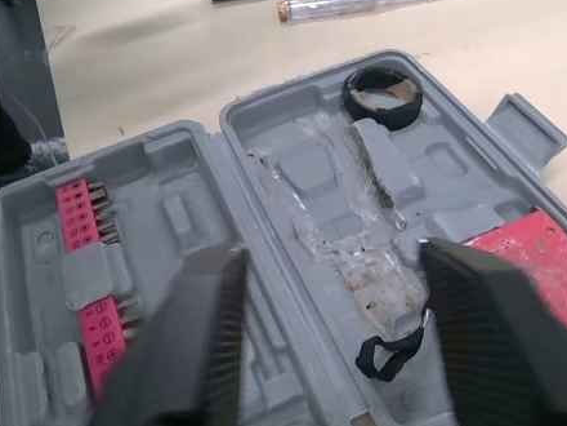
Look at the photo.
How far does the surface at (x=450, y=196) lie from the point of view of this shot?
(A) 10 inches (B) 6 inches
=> (A)
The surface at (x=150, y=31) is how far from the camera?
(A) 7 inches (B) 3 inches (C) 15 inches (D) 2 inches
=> (C)
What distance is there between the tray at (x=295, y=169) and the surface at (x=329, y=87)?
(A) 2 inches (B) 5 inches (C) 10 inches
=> (A)
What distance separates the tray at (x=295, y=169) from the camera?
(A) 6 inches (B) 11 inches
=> (B)
